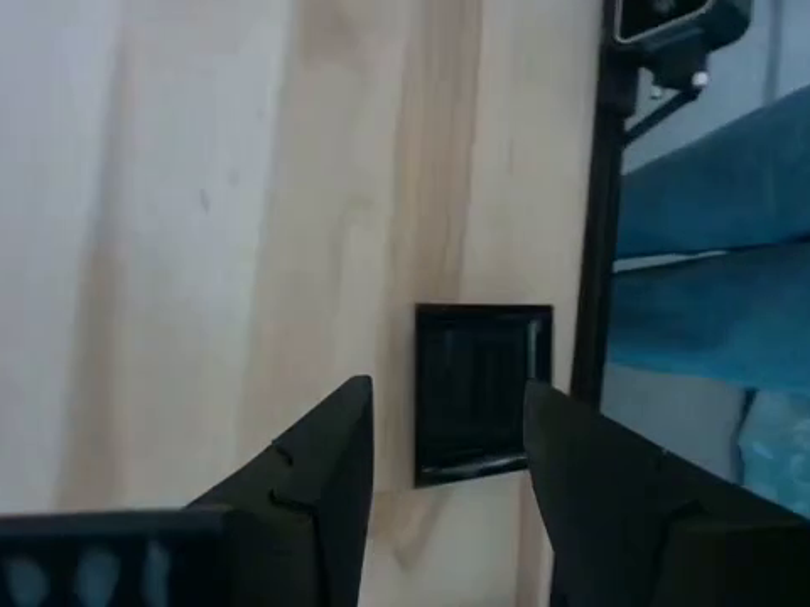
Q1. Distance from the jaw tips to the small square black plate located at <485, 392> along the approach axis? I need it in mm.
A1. 82 mm in the pointing direction.

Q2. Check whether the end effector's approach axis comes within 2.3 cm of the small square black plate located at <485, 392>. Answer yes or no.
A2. no

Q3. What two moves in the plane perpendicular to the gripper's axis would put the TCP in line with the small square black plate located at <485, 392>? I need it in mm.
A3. Go 18 mm to the right and 42 mm down.

